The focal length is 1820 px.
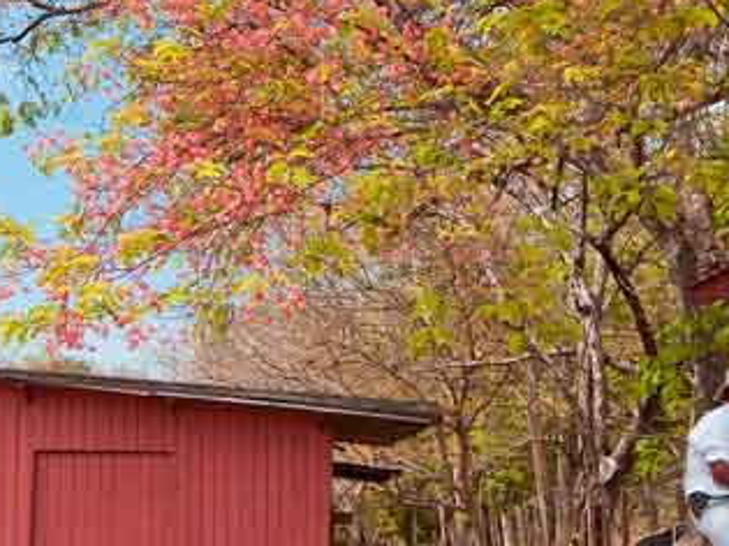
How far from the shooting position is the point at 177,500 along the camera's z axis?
16.1 metres

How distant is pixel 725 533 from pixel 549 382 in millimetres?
21209

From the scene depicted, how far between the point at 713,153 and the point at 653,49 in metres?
2.50

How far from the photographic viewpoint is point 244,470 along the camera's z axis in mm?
16178

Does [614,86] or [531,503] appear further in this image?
[531,503]

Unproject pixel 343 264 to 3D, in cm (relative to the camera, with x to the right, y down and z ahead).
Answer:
(-15, -6, 1352)

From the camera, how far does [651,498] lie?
3246 cm

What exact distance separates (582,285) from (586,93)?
17.9 ft

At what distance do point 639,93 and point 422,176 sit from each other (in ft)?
5.64

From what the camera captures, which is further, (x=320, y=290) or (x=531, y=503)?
(x=531, y=503)

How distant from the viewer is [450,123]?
13.4m

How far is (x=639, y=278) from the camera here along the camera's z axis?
80.3 ft

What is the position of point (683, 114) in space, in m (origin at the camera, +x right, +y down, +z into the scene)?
(2.47, -1.22, 13.96)

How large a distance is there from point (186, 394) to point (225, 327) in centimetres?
209

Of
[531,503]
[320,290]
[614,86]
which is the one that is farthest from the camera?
[531,503]

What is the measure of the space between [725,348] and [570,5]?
4.49 metres

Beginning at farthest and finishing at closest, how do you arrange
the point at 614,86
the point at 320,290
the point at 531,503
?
the point at 531,503
the point at 320,290
the point at 614,86

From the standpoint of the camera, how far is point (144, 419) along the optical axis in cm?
1615

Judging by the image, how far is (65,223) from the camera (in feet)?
46.5

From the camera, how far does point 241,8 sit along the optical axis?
1489cm

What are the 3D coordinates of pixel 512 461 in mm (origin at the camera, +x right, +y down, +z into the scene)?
(2921, 3708, 35786)

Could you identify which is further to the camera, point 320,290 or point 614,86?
point 320,290

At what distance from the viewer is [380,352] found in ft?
98.4
